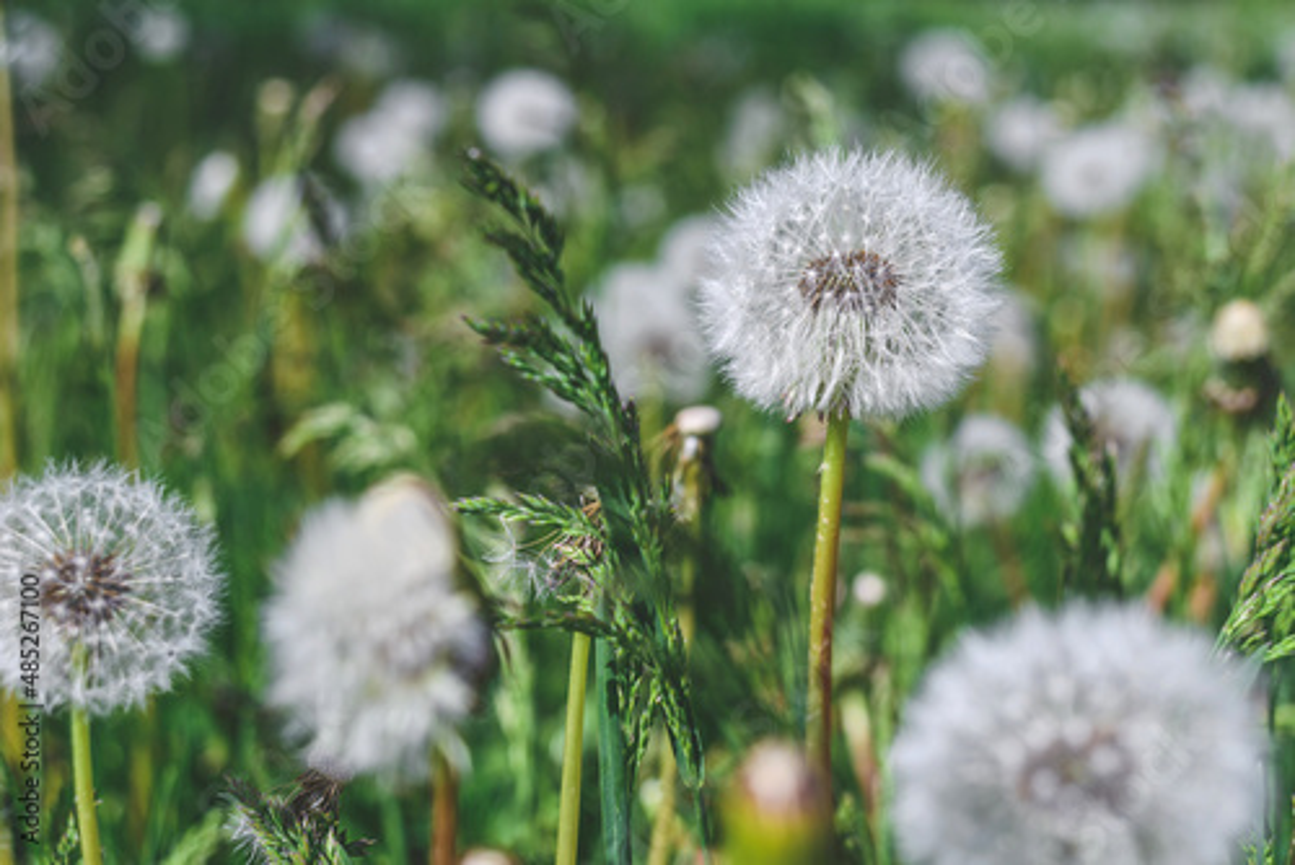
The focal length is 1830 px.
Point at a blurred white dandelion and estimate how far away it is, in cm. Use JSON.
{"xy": [850, 288], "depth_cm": 29.6}
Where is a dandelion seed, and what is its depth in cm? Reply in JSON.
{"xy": [374, 635], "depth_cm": 25.7}
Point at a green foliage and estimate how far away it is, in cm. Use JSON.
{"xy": [609, 508], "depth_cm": 27.7}
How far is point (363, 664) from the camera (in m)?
0.257
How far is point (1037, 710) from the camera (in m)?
0.235
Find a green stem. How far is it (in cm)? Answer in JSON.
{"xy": [824, 594], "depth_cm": 28.1}
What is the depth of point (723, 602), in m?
0.351
